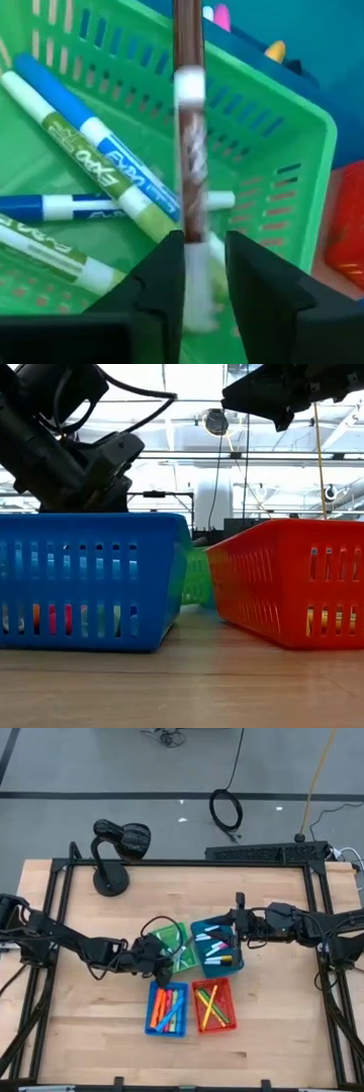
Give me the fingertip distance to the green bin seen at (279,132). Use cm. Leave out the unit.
6.9
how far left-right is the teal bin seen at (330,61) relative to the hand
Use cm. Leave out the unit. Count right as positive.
10.6
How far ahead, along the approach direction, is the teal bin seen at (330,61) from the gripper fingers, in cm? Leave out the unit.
15.9
